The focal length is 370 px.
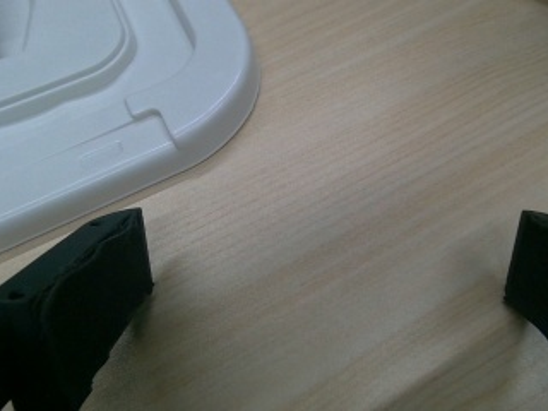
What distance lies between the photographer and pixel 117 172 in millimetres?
112

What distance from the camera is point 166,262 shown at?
11.1cm

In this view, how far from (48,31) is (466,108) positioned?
15.0cm

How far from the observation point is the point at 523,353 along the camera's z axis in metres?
0.096

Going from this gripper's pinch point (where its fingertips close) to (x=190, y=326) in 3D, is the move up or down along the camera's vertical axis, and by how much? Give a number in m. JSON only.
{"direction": "down", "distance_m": 0.026}

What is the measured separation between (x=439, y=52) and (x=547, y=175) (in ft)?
0.197

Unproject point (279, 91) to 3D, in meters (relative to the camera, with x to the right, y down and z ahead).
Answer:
(0.002, -0.041, 0.134)

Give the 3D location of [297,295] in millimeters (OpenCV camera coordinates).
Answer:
(7, 25, 105)

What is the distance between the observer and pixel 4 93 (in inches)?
4.83

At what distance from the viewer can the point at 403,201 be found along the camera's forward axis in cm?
11.5

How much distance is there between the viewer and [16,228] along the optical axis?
0.110m

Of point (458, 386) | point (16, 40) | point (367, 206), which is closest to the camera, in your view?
point (458, 386)

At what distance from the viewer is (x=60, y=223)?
115 mm

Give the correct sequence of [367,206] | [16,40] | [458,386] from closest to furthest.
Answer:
[458,386], [367,206], [16,40]

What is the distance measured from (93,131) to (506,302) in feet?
0.434

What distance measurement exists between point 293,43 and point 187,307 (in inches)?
4.10

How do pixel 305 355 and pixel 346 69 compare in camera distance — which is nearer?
pixel 305 355

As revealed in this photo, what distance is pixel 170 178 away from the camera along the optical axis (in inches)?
4.77

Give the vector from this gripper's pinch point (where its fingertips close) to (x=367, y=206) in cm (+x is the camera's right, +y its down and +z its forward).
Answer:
(1.3, -0.7, 0.2)

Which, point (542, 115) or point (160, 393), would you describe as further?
point (542, 115)

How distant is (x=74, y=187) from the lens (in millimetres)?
110

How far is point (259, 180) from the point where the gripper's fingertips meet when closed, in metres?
0.027

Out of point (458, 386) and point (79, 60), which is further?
point (79, 60)

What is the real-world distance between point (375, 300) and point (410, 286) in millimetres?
11

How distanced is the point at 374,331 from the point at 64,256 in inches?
3.01

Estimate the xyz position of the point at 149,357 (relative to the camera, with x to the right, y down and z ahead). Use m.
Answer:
(-0.033, 0.040, 0.100)

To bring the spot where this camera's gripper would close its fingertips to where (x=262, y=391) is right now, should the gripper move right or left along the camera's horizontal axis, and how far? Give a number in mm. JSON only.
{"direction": "left", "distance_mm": 19}
